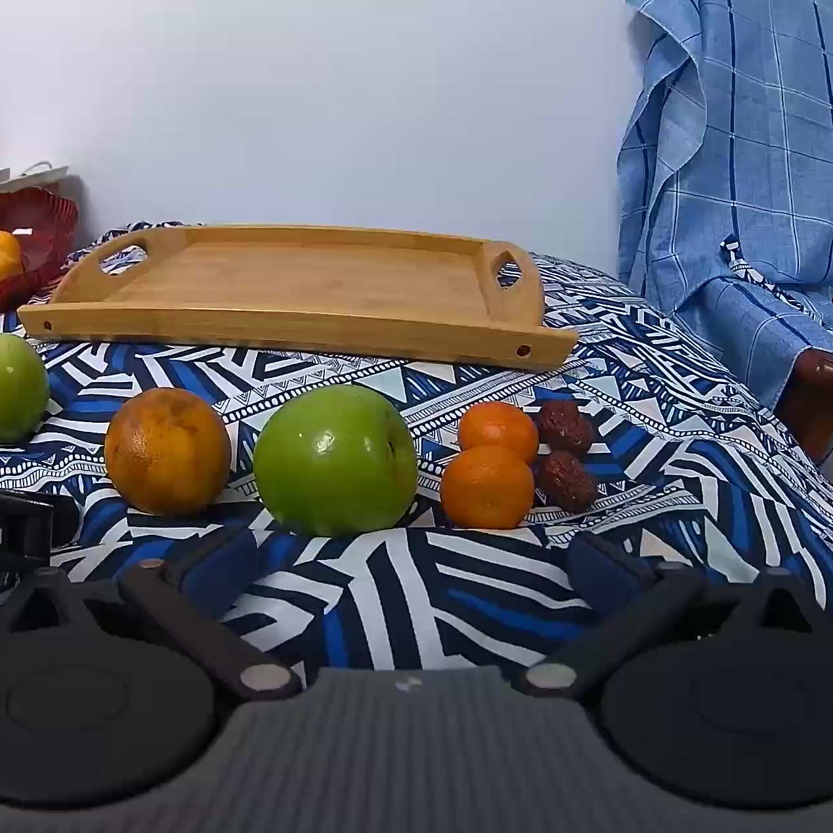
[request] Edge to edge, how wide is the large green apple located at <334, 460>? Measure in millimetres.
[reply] 56 millimeters
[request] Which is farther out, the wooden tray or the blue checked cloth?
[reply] the blue checked cloth
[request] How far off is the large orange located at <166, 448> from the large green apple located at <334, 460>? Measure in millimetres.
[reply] 63 millimeters
